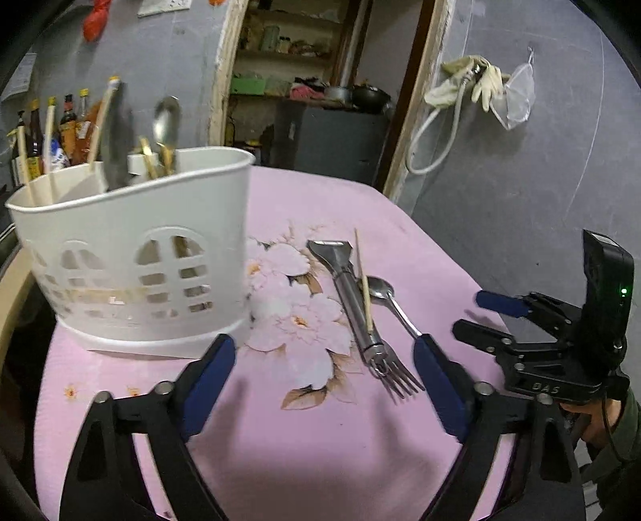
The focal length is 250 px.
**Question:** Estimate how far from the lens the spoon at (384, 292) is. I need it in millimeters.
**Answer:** 239 mm, roughly.

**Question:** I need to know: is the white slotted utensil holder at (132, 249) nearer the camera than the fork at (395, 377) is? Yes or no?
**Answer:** yes

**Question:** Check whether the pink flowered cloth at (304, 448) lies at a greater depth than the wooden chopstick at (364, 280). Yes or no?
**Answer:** no

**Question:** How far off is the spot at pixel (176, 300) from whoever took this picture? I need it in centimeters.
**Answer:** The camera is 12 cm from the spot at pixel (176, 300).

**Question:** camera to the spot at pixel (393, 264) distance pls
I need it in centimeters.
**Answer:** Looks like 29 cm.

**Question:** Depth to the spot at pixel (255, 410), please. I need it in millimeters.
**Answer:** 134 mm or so.

